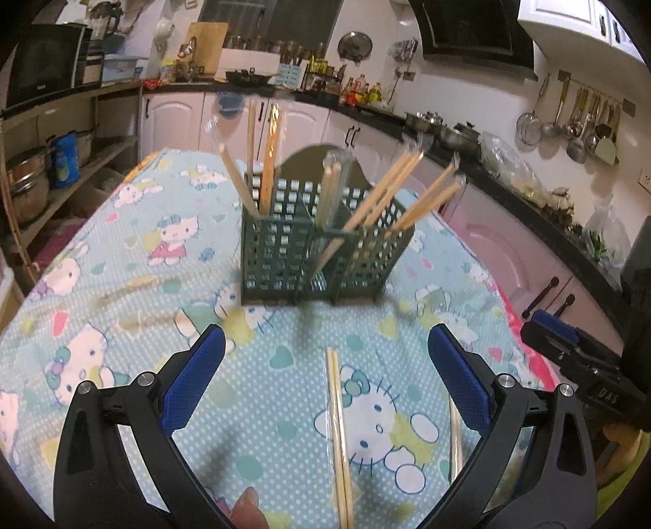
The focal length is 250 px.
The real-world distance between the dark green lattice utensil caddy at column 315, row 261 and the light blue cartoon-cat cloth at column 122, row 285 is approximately 22.7 centimeters.
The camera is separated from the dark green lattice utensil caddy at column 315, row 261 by 25.8 centimeters.
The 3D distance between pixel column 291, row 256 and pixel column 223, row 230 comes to 16.3 centimeters.
